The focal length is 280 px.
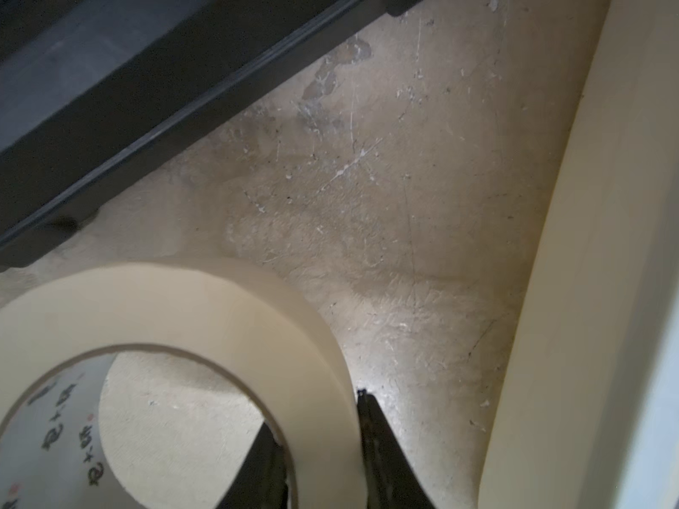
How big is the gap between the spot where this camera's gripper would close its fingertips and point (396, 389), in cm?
7.8

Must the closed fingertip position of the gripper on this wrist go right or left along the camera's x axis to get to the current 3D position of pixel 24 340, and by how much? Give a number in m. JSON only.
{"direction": "left", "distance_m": 0.074}

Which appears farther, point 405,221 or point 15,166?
point 405,221

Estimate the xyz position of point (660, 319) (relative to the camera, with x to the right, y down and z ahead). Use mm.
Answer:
(74, 14, 70)

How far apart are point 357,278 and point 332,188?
0.158ft

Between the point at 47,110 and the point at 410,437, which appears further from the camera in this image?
the point at 410,437

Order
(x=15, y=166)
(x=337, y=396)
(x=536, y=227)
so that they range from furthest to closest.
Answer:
(x=536, y=227) > (x=15, y=166) > (x=337, y=396)

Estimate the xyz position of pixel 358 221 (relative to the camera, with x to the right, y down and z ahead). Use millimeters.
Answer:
(10, -17, 156)

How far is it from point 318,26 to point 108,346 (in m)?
0.127

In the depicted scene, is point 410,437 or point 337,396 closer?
point 337,396

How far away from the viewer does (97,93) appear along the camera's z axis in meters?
0.090

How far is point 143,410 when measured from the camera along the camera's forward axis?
166mm

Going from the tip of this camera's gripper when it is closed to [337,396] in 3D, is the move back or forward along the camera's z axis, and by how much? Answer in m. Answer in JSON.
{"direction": "back", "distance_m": 0.023}

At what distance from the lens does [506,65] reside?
15.1 cm

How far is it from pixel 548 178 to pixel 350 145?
0.105 meters

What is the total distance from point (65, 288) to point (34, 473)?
0.061 m

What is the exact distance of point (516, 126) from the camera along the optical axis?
15.2 cm

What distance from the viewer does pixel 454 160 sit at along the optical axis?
0.154m

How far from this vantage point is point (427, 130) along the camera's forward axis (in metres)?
0.153

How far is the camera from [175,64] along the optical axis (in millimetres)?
96

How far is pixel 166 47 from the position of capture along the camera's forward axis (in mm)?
90

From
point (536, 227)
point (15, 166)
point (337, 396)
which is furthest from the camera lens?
point (536, 227)

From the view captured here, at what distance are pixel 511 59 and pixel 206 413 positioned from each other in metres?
0.248

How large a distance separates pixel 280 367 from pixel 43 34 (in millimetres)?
118

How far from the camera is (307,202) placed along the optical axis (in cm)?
15.6

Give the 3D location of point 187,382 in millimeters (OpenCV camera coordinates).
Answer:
(-89, 70, 164)

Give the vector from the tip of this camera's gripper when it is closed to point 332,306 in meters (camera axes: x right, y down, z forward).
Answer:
(0.000, -0.022, 0.063)
